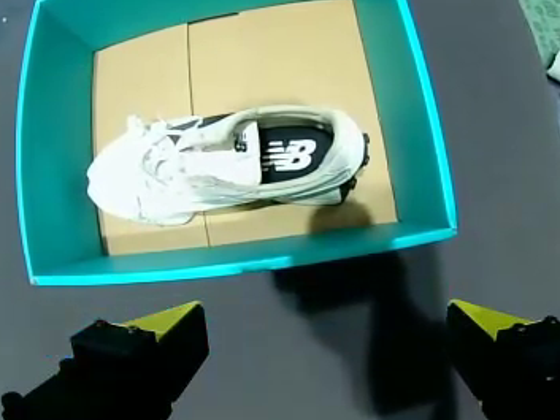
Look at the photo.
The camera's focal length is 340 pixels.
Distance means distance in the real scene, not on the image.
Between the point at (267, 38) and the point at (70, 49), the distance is 25.3cm.
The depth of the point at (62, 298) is 38.9cm.
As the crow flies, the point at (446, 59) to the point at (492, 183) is 16.8cm.
